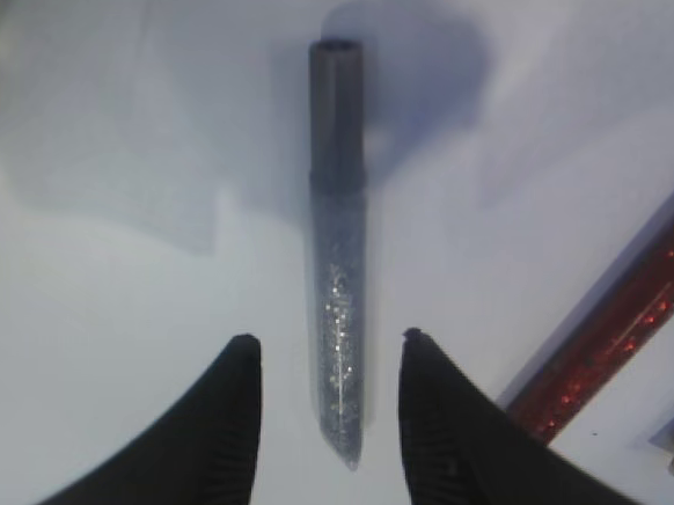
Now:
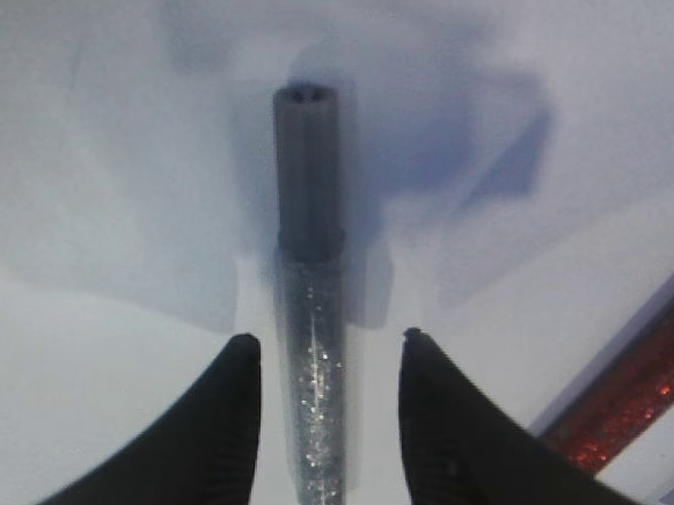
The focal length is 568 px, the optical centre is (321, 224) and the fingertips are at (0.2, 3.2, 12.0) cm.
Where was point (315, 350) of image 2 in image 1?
[339, 278]
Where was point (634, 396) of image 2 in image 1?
[621, 327]
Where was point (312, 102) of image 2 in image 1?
[342, 51]
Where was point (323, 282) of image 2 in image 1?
[347, 214]
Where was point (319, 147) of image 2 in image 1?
[347, 89]
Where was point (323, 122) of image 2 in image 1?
[352, 68]
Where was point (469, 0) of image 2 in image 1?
out of view
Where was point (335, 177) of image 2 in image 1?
[360, 117]
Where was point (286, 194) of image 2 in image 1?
[317, 132]
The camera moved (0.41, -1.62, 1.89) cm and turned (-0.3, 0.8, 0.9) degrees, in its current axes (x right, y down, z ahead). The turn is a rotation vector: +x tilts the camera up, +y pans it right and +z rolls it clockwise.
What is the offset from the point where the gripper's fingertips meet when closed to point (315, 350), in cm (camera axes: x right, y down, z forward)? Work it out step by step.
In image 1: (339, 278)
Lens distortion: small
With the camera's turn undone = (339, 278) rotated by (0.3, -0.8, -0.9) degrees = (332, 275)
Shift in y = 275 - 350 = -75 px
Pixels from centre = 275 - 224 = 51 px
Depth = (focal length * move down - pixels from centre * move ahead) / shift = (568 * (-1.62) - 51 * 1.89) / (-75) = (-920.16 - 96.39) / (-75) = -1016.55 / (-75) = 13.6 cm
Right of the camera = (x - centre x) * depth / focal length = (315 - 321) * 13.6 / 568 = -0.1 cm
Down from the camera = (y - centre y) * depth / focal length = (350 - 224) * 13.6 / 568 = 3.0 cm
From the fingertips = (right, down, depth) - fingertips = (-0.1, 3.0, 13.6) - (0.2, 3.2, 12.0) = (-0.3, -0.2, 1.6) cm
Between the fingers? no
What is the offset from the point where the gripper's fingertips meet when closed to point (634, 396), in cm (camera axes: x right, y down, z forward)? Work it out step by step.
In image 1: (621, 327)
Lens distortion: small
With the camera's turn undone = (621, 327) rotated by (0.3, -0.8, -0.9) degrees = (612, 319)
Shift in y = 319 - 396 = -77 px
Pixels from centre = 319 - 224 = 95 px
Depth = (focal length * move down - pixels from centre * move ahead) / shift = (568 * (-1.62) - 95 * 1.89) / (-77) = (-920.16 - 179.55) / (-77) = -1099.71 / (-77) = 14.3 cm
Right of the camera = (x - centre x) * depth / focal length = (634 - 321) * 14.3 / 568 = 7.9 cm
Down from the camera = (y - centre y) * depth / focal length = (396 - 224) * 14.3 / 568 = 4.3 cm
From the fingertips = (right, down, depth) - fingertips = (7.9, 4.3, 14.3) - (0.2, 3.2, 12.0) = (7.7, 1.1, 2.3) cm
Between the fingers? no
